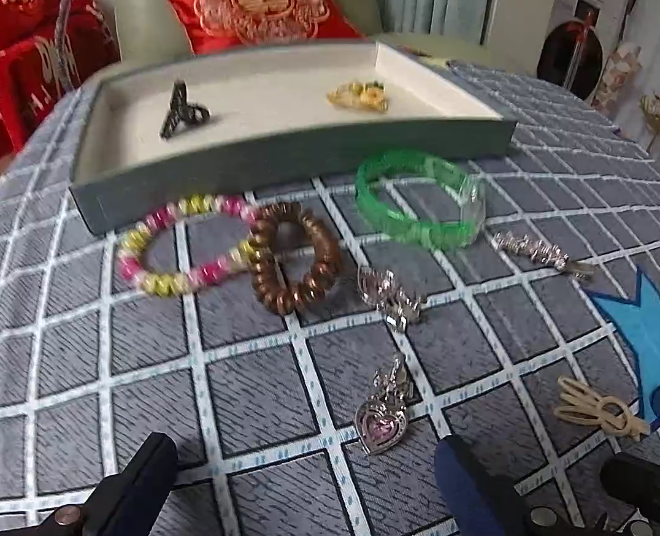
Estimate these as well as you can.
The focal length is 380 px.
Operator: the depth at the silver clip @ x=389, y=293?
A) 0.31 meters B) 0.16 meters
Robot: B) 0.16 meters
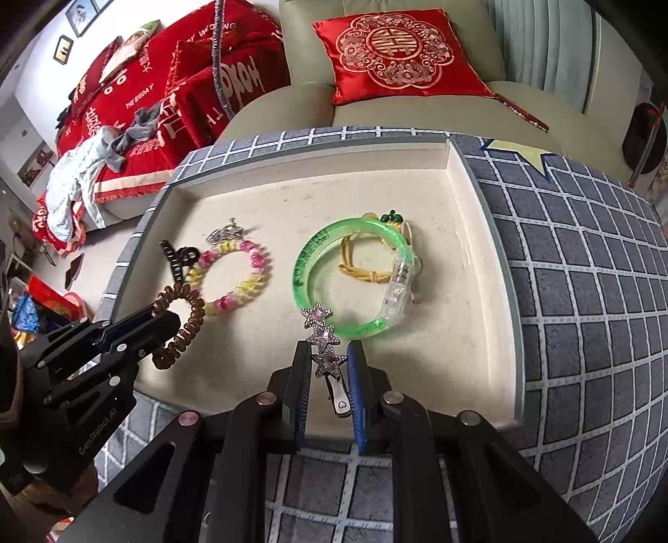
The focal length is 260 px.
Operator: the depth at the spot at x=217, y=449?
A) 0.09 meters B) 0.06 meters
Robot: B) 0.06 meters
